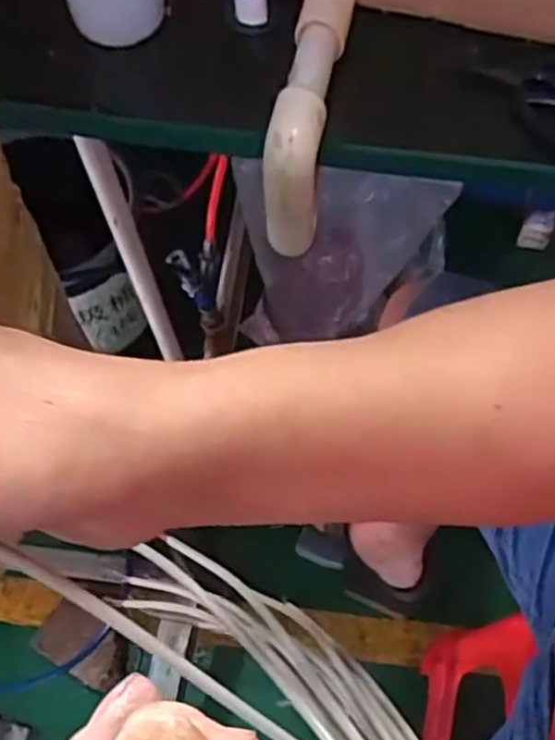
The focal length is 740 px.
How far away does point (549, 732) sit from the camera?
1.298 ft

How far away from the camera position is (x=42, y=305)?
385 millimetres

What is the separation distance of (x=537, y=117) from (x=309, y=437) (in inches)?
10.67

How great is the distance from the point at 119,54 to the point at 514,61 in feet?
0.708

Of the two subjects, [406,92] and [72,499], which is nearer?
[72,499]

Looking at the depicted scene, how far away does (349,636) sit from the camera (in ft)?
3.175

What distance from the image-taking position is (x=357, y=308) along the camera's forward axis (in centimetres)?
105.6

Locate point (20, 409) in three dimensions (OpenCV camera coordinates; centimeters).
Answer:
(-6.8, 1.3, 20.8)

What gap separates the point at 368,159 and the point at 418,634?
74.4cm

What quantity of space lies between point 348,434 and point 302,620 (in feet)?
0.707

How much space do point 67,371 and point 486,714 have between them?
2.298 ft

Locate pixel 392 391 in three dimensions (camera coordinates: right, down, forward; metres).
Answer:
(0.040, 0.009, 0.255)

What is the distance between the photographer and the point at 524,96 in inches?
16.99

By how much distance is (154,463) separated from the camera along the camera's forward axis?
0.220m

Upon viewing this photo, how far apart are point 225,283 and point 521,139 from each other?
2.186 ft

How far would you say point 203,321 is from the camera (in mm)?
1001

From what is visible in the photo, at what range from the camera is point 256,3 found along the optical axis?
45.1 cm

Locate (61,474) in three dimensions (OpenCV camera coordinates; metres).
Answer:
(-0.058, 0.030, 0.207)

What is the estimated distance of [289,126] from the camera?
1.317ft

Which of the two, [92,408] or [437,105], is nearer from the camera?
[92,408]

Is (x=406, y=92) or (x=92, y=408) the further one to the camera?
(x=406, y=92)
